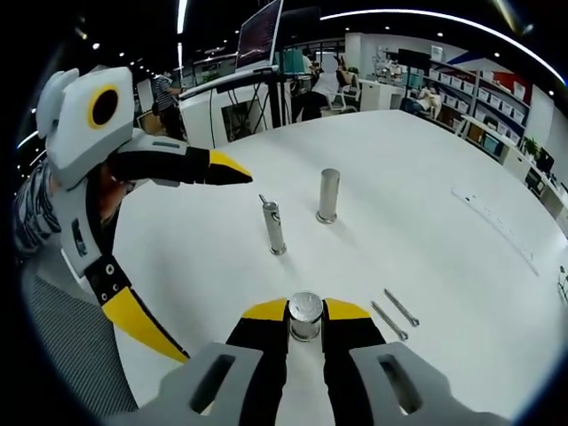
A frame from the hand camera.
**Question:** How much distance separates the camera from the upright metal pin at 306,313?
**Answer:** About 9.5cm.

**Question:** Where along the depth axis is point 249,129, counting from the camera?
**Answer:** About 217.7cm from the camera.

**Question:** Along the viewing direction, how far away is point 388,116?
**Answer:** 63.3cm from the camera.

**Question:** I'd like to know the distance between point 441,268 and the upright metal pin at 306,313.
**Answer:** Straight line: 18.4cm.

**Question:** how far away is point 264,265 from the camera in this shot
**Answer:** The depth is 19.0cm.

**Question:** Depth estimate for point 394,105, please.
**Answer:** Close to 268.8cm.

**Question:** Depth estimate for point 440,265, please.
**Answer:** Its depth is about 17.1cm.

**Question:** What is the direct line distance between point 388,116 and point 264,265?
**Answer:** Around 77.0cm, point to point.

